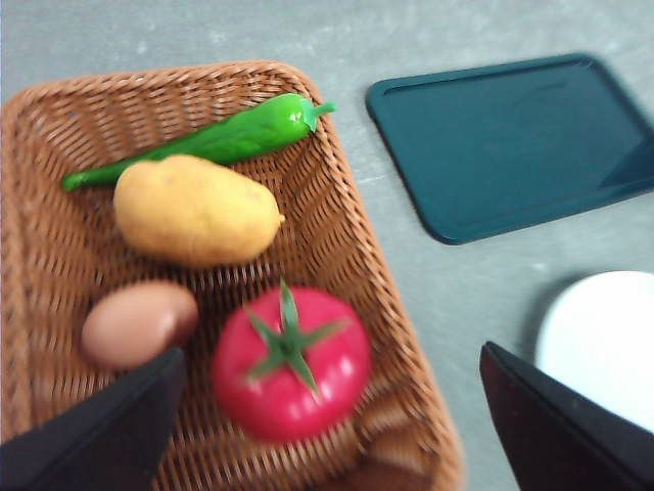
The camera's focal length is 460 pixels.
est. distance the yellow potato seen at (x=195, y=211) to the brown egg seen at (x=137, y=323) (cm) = 6.7
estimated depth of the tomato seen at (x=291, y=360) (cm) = 21.9
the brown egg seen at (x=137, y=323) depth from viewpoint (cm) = 24.6
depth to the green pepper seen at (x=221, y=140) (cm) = 30.4
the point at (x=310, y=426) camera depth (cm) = 21.8
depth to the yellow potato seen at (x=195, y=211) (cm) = 25.8
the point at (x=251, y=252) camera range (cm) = 27.9
